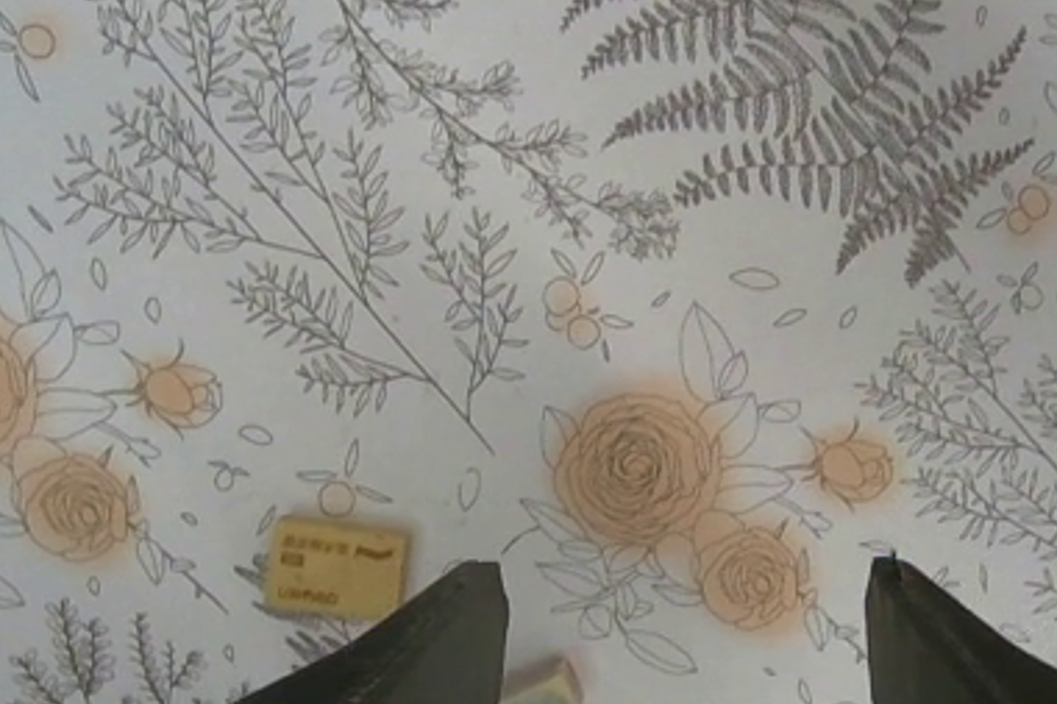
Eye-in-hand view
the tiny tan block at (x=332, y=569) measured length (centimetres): 3.2
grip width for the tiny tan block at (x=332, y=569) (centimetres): 2.2
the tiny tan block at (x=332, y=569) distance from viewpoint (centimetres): 26.8
